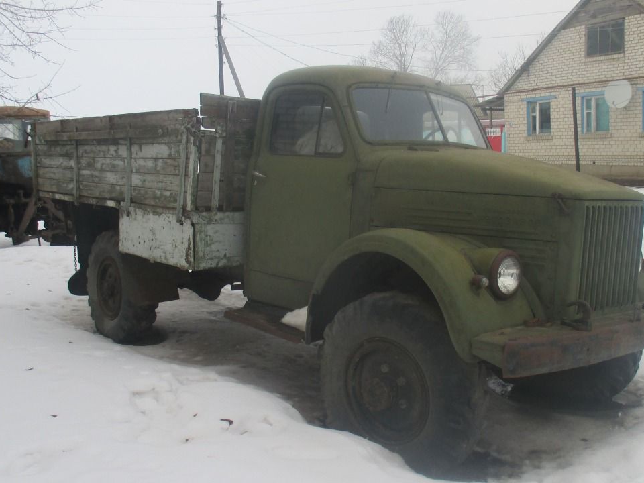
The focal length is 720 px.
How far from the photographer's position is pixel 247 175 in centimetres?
512

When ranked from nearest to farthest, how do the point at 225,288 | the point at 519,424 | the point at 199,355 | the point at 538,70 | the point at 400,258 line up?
1. the point at 400,258
2. the point at 519,424
3. the point at 199,355
4. the point at 225,288
5. the point at 538,70

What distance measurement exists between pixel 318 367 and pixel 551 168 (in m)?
2.53

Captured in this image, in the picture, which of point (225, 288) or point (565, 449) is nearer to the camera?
point (565, 449)

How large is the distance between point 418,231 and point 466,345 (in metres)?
0.82

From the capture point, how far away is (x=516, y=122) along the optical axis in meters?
26.3

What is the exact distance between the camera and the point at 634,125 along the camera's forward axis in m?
22.4

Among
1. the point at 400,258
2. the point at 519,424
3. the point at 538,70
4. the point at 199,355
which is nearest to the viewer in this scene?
the point at 400,258

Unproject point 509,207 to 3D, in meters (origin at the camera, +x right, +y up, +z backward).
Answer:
(0.98, 0.18, -3.70)

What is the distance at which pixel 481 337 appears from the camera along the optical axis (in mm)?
3272

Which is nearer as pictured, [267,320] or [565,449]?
[565,449]

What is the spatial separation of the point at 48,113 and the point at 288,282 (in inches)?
418

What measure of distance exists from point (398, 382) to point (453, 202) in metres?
1.02

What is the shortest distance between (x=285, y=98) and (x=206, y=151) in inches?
26.2

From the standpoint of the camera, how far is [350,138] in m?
4.43

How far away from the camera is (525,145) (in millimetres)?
26150

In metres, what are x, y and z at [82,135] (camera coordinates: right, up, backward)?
(-2.09, 0.93, -6.33)

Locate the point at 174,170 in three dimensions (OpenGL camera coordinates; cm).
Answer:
(-105, 51, -517)

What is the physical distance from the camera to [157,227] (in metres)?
5.45

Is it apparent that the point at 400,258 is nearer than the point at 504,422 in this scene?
Yes

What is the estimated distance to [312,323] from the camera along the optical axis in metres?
4.38

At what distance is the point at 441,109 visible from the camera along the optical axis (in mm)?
4915

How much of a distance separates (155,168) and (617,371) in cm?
353
